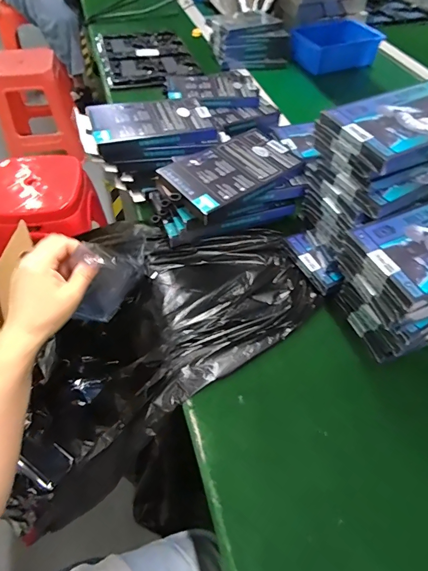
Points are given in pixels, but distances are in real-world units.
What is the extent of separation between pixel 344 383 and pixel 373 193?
0.21 m

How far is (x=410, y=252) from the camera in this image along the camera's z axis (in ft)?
1.16

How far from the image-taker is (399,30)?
119.2 centimetres

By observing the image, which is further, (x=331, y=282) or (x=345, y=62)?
(x=345, y=62)

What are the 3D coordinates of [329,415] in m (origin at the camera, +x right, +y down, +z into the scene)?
(0.126, 0.142, 0.409)

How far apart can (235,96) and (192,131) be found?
243mm

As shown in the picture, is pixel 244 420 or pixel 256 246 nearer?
pixel 244 420

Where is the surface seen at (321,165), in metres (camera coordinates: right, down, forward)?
(0.123, -0.138, 0.428)

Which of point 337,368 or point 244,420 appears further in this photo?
point 337,368

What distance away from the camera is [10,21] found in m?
1.89

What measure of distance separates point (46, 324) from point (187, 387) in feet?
0.53

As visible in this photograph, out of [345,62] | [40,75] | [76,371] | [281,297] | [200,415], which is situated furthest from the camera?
[40,75]

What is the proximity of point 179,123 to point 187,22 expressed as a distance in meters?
0.81

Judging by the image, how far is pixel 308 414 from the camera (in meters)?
0.41

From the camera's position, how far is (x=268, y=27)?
0.90m

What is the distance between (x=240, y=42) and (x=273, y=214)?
1.992ft

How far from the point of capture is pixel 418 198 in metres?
0.40

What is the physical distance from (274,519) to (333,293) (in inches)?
10.28

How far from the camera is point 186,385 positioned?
1.321 feet

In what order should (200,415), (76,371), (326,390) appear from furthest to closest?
(76,371) → (326,390) → (200,415)

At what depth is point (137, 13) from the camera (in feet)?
3.58

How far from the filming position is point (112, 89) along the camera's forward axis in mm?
832

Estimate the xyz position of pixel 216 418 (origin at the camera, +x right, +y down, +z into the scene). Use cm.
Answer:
(0.3, 13.6, 38.3)
